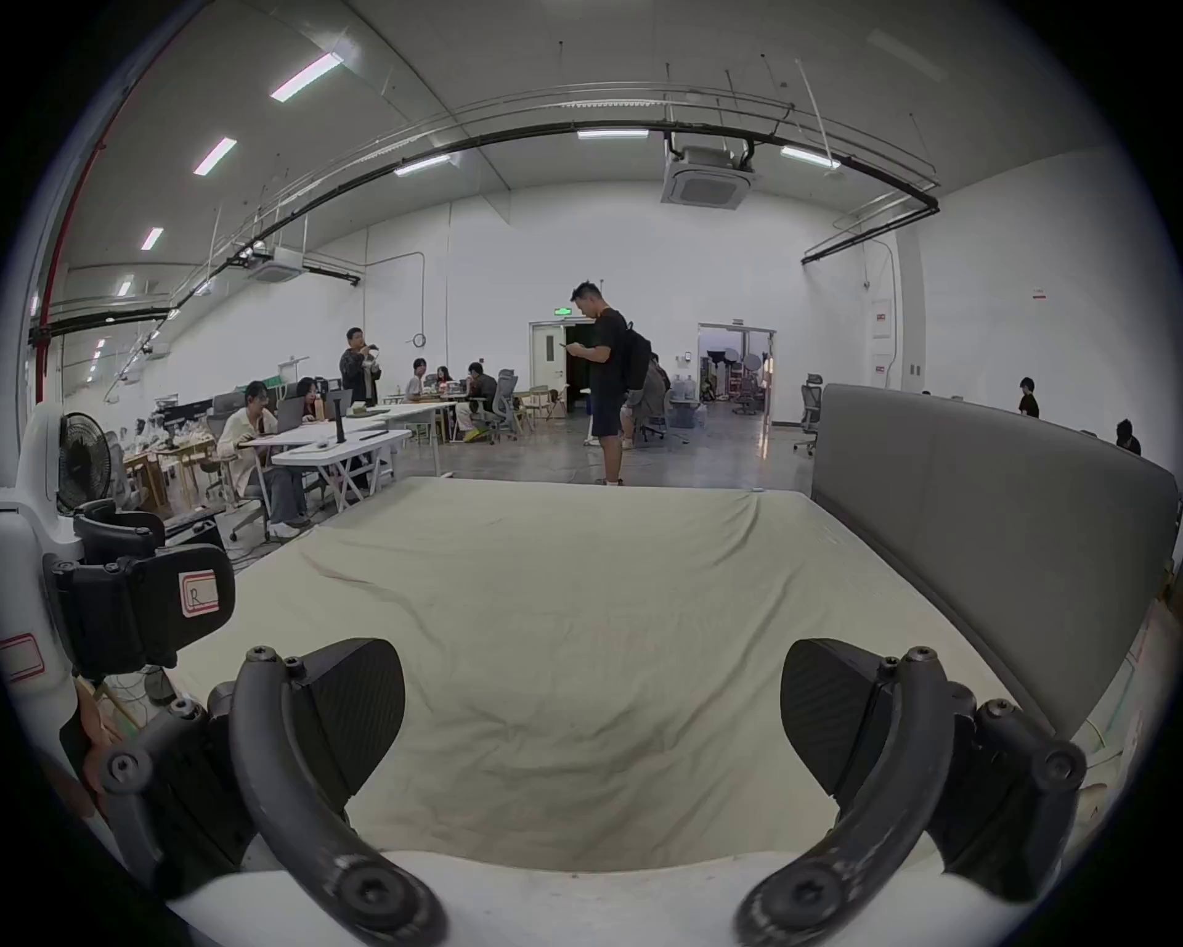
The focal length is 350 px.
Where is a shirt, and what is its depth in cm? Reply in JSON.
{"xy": [605, 380], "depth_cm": 246.9}
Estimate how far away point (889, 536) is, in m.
0.82
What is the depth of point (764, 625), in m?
0.64
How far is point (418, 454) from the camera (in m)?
4.46
